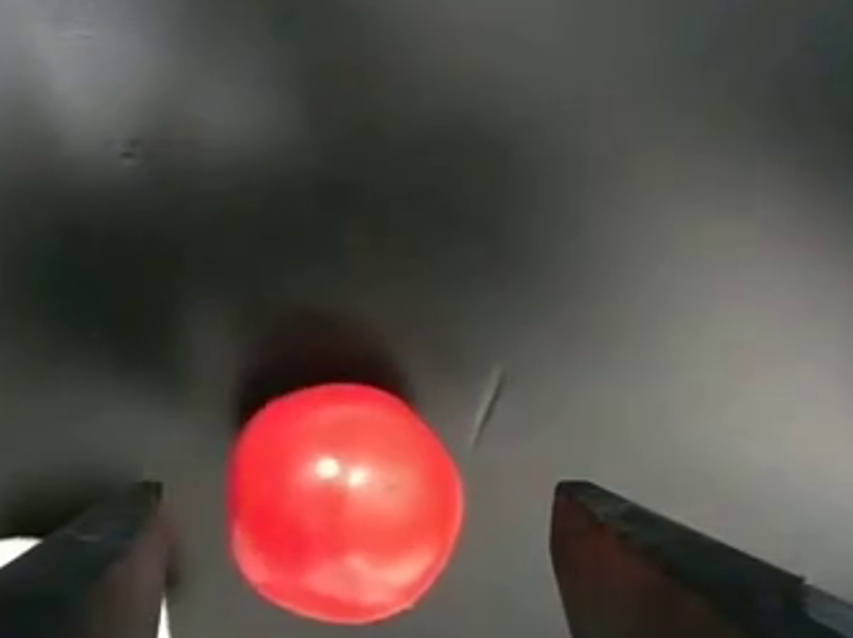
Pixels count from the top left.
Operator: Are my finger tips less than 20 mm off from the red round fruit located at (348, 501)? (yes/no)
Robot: Yes
